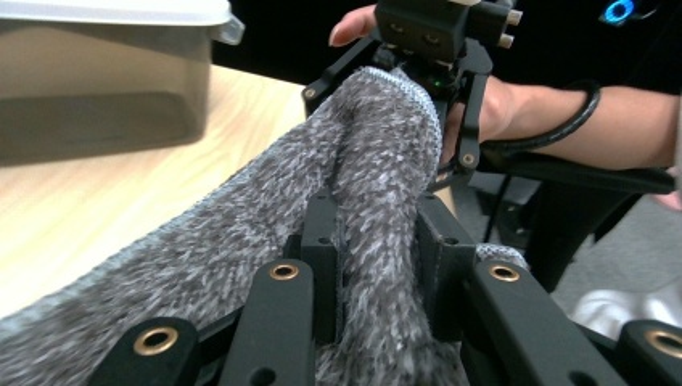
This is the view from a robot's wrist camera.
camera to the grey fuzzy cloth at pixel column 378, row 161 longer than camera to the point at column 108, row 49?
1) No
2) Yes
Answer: 1
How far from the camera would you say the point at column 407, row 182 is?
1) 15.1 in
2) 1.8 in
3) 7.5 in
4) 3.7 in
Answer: 4
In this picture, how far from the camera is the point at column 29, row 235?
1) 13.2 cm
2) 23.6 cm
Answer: 2
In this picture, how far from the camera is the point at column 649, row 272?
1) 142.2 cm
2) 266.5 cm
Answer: 1
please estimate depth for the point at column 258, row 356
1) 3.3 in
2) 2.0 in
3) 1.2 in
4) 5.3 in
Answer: 2
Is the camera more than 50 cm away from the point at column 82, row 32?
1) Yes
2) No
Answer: 2
